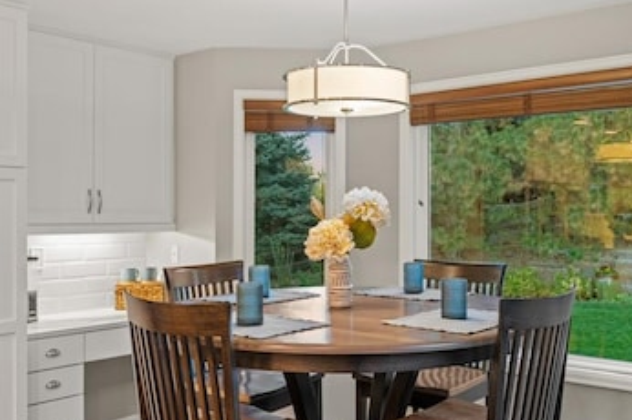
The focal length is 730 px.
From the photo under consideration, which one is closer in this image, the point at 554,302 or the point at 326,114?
the point at 554,302

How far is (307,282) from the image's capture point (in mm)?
4664

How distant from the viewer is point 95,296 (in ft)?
15.1

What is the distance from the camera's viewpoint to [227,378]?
1945 millimetres

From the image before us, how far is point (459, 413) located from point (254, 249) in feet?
7.86

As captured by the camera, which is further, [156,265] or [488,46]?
[156,265]

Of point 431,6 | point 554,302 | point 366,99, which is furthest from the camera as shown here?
point 431,6

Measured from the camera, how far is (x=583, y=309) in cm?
370

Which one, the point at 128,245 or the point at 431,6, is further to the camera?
the point at 128,245

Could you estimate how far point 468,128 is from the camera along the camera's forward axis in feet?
13.5

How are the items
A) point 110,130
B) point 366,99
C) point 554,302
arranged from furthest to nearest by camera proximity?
point 110,130 → point 366,99 → point 554,302

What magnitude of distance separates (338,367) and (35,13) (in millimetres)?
2706

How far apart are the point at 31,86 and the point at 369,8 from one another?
1.89 m

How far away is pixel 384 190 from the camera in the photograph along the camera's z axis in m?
4.32

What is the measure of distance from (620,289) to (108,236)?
304cm

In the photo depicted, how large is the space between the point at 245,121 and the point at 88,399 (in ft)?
6.31

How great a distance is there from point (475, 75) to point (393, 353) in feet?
7.56

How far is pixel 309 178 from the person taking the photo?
181 inches

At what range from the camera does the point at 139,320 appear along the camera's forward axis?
2.11 m

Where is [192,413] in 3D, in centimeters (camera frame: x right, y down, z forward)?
(-34, 57, 204)

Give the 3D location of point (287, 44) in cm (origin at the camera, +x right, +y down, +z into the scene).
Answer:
(-16, -98, 436)

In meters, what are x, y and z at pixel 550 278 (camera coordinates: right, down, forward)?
(1.25, 0.36, 3.80)

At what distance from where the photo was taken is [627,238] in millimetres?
3533
